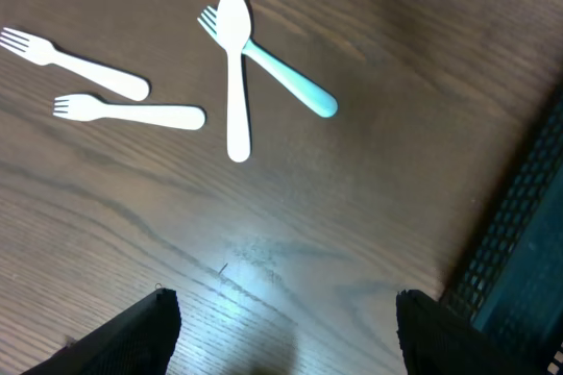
Give the straight-line distance between the white handle @ (122, 82) and the tool tip. Write numbers in words.
Answer: Three hundred twenty-eight millimetres.
Is the white utensil @ (34, 48) right of the gripper or left of it?
Answer: Left.
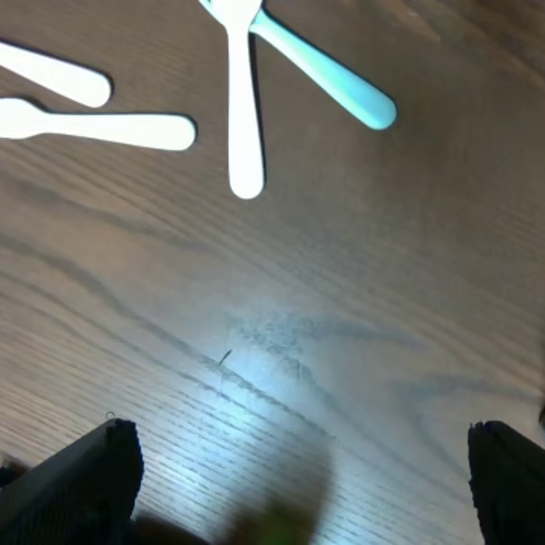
Give the straight-line distance between the white utensil @ (8, 118) and the tool tip. Write numbers in words.
Answer: Three hundred forty-two millimetres.
Is the white handle @ (71, 80) right of the gripper or left of it?
Answer: Left.
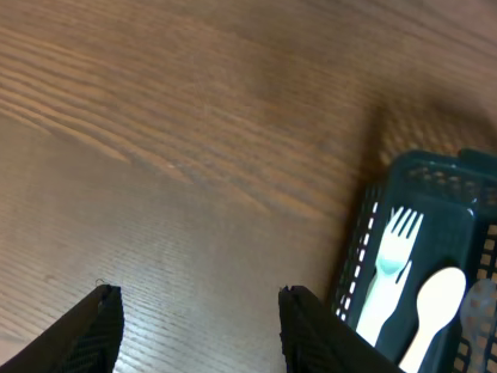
Give the straight-line distance between the white utensil @ (441, 292) and the tool tip. Write numbers in words.
Answer: Three hundred fourteen millimetres.
Is the white handle @ (410, 365) right of the gripper or left of it?
Answer: Right.
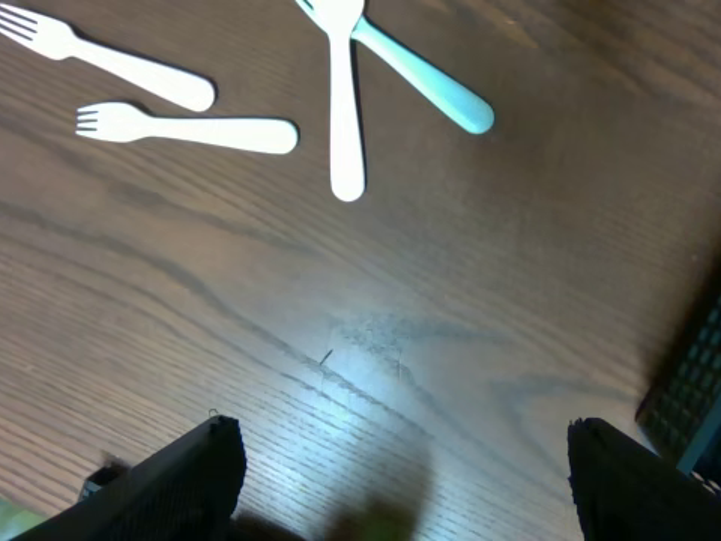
Give the straight-line distance between the white handle @ (181, 87) and the tool tip. Write numbers in words.
Answer: Three hundred twenty-three millimetres.
Is the white fork @ (347, 152) right of the gripper or left of it?
Answer: Left.
